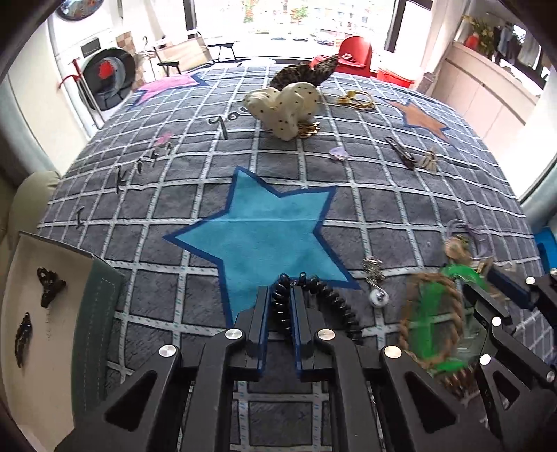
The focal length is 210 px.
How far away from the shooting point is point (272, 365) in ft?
0.353

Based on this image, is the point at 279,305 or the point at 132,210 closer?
the point at 279,305

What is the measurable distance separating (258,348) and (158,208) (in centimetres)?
14.3

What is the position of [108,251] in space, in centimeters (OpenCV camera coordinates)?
(-14.3, 1.1, 13.7)

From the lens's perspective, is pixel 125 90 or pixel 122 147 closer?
pixel 122 147

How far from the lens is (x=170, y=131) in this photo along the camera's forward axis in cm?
21.3

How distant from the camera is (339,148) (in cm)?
19.7

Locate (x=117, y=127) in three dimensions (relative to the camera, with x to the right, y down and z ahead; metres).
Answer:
(-0.262, -0.178, 0.236)

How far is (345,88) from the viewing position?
288 mm

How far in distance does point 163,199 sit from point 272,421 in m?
0.184

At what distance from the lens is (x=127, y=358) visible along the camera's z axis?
100 mm

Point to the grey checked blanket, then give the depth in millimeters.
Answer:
[400,195], 171 millimeters

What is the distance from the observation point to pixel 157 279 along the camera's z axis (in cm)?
13.0

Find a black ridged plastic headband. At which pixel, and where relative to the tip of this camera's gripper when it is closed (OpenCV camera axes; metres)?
(334, 306), offset (0.033, 0.006, -0.009)

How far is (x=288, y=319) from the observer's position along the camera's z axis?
0.389ft

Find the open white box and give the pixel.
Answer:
(21,313)

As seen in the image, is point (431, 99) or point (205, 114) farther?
point (431, 99)

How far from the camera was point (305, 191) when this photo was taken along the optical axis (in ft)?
0.552

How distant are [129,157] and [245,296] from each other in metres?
0.211

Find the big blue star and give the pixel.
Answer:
(265, 229)

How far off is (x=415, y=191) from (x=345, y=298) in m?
0.132
